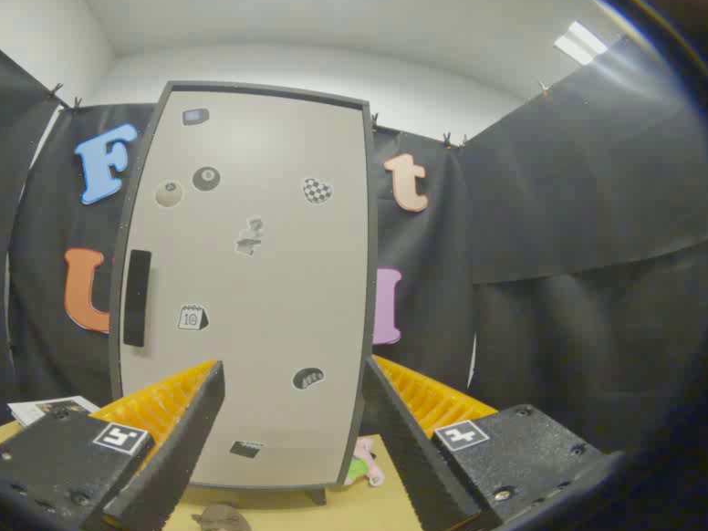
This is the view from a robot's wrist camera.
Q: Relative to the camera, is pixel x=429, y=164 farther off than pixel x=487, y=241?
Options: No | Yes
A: Yes
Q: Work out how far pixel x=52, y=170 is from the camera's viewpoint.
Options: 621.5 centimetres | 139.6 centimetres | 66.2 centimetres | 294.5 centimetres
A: 66.2 centimetres
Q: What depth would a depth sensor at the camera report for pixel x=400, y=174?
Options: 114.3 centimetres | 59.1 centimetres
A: 114.3 centimetres
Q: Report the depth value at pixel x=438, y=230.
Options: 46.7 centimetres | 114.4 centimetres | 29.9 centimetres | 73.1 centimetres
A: 114.4 centimetres
